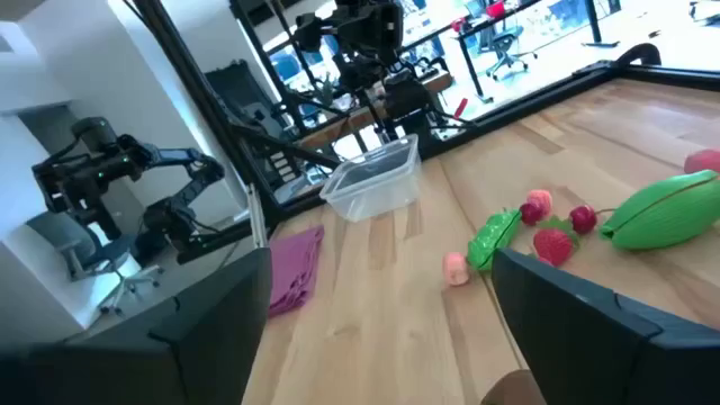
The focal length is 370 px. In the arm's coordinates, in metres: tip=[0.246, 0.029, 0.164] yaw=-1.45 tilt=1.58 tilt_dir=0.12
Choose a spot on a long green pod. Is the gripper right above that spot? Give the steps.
Long green pod: at (671, 212)
Where the gripper would land: below the image
Error right in the image ≈ 0.184 m
Error up in the image ≈ 0.159 m
Image right, in the arm's axes = (cos(yaw), sin(yaw)) = (cos(-1.45), sin(-1.45)) = (0.121, -0.993)
Image up, in the arm's axes = (-sin(yaw), cos(yaw)) = (0.993, 0.121)
Move = error right × image right + error up × image up = 0.184 × (0.121, -0.993) + 0.159 × (0.993, 0.121) = (0.180, -0.163) m
Goal = tip + move = (0.246, 0.029) + (0.180, -0.163) = (0.426, -0.134) m
Length of the move = √(0.180² + (-0.163)²) = 0.243 m
Lined up (within 0.02 m)? 0.243 ≥ 0.02, so no
